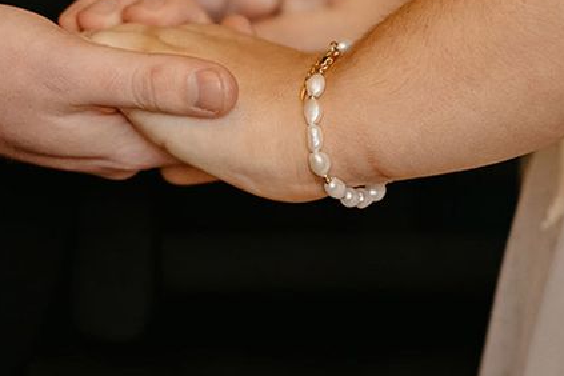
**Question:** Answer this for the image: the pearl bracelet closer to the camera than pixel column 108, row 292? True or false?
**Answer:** True.

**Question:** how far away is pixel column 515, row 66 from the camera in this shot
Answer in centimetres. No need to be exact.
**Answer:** Maybe 68 cm.

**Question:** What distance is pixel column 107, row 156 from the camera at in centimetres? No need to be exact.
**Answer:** Approximately 78 cm.

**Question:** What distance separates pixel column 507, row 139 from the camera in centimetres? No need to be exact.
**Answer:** Around 70 cm.

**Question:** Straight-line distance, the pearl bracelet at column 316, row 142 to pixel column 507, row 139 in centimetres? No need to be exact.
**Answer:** approx 7 cm

